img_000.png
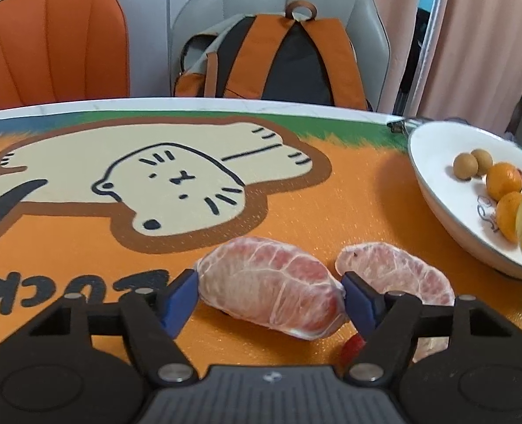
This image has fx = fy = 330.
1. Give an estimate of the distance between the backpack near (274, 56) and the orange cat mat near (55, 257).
20.1 inches.
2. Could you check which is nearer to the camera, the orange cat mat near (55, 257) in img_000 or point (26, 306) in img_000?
Point (26, 306) in img_000.
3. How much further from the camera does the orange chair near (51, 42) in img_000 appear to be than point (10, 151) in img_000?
15.2 inches.
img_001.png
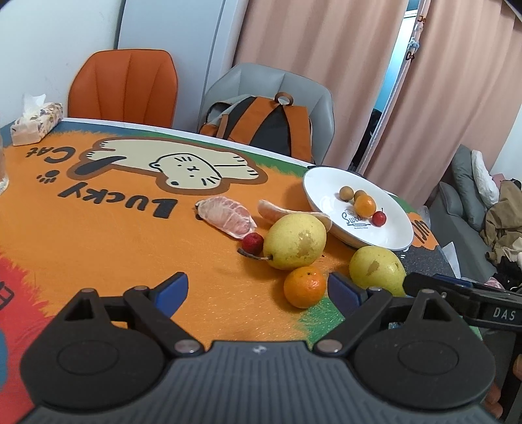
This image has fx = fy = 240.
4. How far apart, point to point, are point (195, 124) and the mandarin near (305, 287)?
40.0 inches.
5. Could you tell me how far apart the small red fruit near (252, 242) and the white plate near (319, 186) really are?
7.6 inches.
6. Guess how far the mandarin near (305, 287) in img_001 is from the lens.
8.8 inches.
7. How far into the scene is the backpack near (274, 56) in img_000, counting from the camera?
21.8 inches.
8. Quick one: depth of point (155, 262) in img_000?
7.6 inches.
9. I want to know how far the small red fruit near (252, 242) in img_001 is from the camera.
10.6 inches.
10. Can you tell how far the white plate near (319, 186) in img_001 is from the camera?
16.0 inches.
